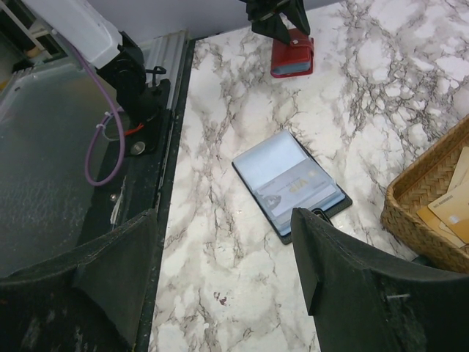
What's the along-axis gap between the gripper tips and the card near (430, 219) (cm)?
9.1
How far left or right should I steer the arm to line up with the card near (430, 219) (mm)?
right 228
